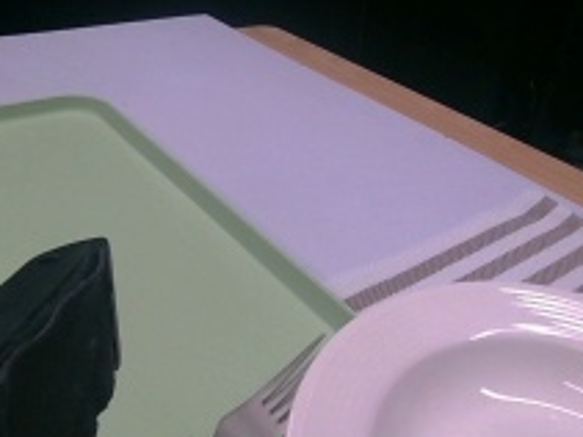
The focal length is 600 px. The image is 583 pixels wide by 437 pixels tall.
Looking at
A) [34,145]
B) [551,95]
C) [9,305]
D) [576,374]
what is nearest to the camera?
[9,305]

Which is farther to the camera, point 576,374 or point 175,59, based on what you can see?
point 175,59

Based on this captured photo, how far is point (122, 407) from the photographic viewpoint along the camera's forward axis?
0.827ft

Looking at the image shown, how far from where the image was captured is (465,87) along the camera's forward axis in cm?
170.2

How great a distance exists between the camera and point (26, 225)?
35.5cm

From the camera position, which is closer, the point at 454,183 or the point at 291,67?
the point at 454,183

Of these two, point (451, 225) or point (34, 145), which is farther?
point (34, 145)

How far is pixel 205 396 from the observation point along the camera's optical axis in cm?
26.1

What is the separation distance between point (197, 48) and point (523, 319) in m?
0.506

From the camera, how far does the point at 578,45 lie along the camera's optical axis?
1587 millimetres

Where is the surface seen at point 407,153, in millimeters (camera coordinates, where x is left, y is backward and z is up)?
(-95, -491, 53)

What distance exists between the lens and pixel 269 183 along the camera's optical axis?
16.91 inches

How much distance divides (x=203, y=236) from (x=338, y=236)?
85 mm

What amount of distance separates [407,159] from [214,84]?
0.214 metres

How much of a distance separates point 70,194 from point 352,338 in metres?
0.225

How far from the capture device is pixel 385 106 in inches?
22.49

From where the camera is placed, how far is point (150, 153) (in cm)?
43.3

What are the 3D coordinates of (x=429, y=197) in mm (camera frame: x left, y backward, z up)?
(-100, -432, 15)

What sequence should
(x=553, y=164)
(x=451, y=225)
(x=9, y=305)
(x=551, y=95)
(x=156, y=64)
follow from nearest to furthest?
(x=9, y=305) < (x=451, y=225) < (x=553, y=164) < (x=156, y=64) < (x=551, y=95)

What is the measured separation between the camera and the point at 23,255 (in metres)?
0.332

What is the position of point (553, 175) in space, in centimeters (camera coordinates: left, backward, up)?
(-22.8, -51.9, 3.7)

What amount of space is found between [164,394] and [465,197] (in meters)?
0.269

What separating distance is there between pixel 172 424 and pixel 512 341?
0.510 feet
